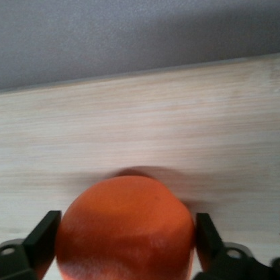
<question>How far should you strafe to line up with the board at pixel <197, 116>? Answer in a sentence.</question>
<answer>It comes to 3.8 centimetres to the right.</answer>
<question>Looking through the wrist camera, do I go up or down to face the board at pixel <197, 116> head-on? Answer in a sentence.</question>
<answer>That's a move up.</answer>
